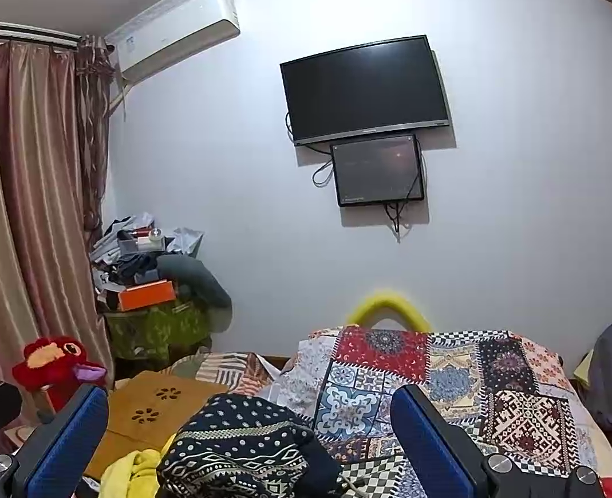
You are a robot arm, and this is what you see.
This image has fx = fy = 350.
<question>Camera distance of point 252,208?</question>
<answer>About 181.2 cm.</answer>
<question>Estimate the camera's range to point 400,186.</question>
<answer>About 146.9 cm.</answer>
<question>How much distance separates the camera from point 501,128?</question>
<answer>About 132.9 cm.</answer>
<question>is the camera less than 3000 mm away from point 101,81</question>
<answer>Yes.</answer>
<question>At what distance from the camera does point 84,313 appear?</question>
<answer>About 159.6 cm.</answer>
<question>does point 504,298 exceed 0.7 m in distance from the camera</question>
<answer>Yes.</answer>
